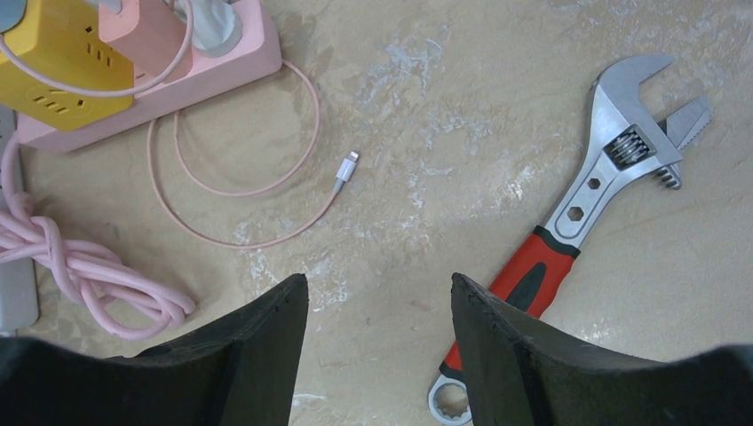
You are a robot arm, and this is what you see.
The approach depth from the fingertips to the pink power block seen at (217,74) is about 16 centimetres.
I need to move sideways to line up with the pink plug seen at (142,31), and the move is 13 centimetres left.
The fingertips would draw level with the pink plug seen at (142,31) after a forward move of 14 centimetres.
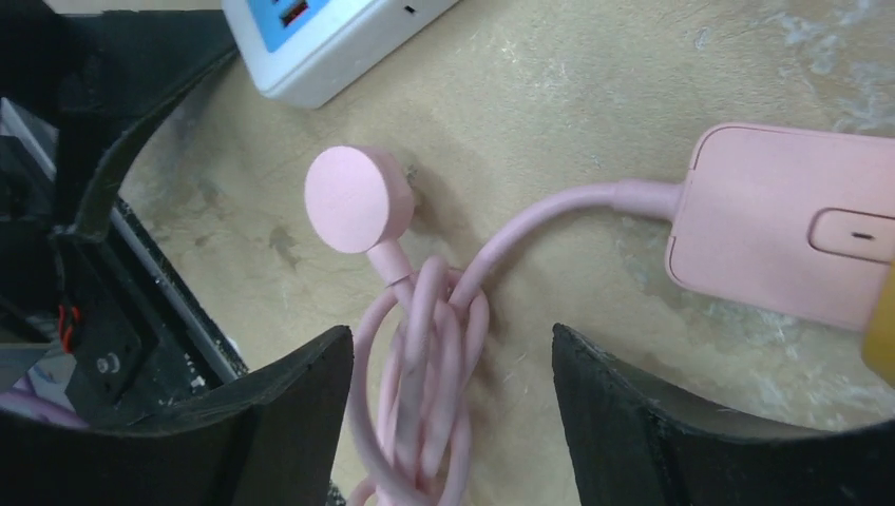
The approach depth from the fingertips to the white plug seen at (311,42) is about 8 centimetres.
I need to move sideways to line up with the white plug seen at (311,42), and the move is 5 centimetres left.
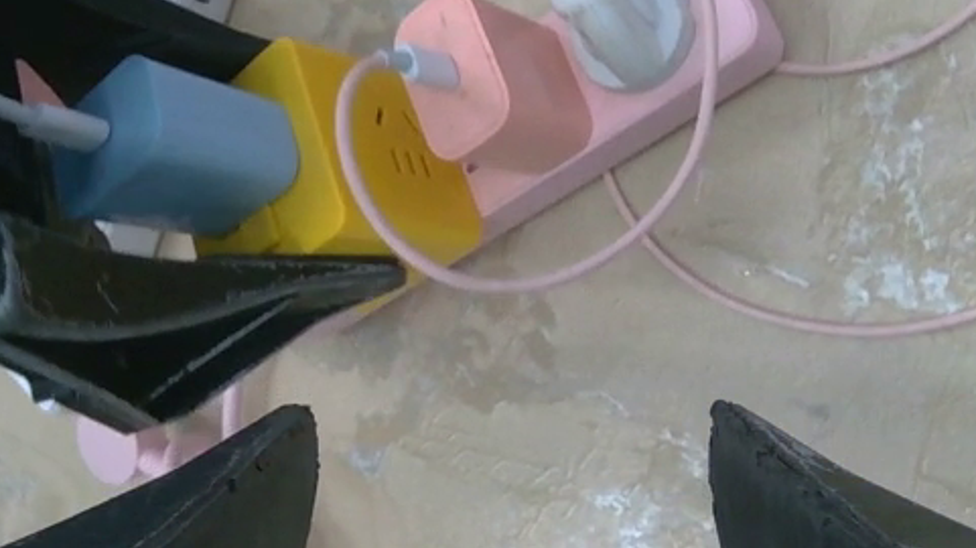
The approach depth from the fingertips to the blue charger seen at (195,163) is about 8 centimetres.
I need to move sideways to line up with the yellow plug seen at (309,224), and the move is 5 centimetres left.
